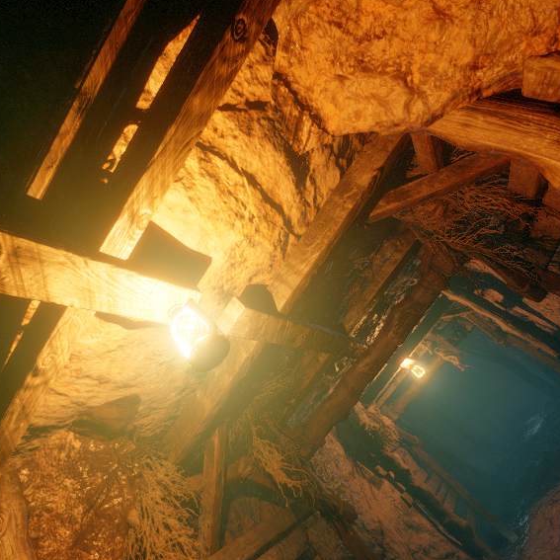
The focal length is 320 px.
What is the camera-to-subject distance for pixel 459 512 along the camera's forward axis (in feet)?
31.2

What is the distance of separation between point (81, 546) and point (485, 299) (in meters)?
8.08

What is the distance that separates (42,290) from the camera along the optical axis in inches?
54.9

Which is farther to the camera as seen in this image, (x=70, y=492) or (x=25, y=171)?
(x=70, y=492)

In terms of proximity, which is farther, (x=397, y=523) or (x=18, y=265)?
(x=397, y=523)

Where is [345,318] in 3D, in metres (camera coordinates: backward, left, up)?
(-4.55, -0.93, -0.56)

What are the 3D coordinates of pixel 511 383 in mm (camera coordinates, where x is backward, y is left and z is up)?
(-19848, -14305, -6471)

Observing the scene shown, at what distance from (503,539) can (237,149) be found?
11673 mm

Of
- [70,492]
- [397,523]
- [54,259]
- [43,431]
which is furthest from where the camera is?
[397,523]

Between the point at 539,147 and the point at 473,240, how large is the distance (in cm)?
122

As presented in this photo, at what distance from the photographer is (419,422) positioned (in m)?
14.4

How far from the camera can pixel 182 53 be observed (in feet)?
5.15

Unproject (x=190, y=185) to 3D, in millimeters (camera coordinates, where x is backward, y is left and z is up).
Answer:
(-2141, 609, 636)

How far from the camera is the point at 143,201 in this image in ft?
5.13

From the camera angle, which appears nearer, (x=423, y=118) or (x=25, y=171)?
(x=25, y=171)

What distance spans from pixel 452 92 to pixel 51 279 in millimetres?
2462

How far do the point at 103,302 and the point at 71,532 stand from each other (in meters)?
2.28

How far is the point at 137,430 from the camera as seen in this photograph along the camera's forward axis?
3201 mm

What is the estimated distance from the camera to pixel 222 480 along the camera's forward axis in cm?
344

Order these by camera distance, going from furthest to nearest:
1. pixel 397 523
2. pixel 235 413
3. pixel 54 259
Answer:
pixel 397 523 > pixel 235 413 > pixel 54 259

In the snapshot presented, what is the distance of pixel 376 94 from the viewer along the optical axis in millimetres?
2246

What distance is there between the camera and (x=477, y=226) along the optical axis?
3.51m

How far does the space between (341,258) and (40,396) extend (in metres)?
3.32
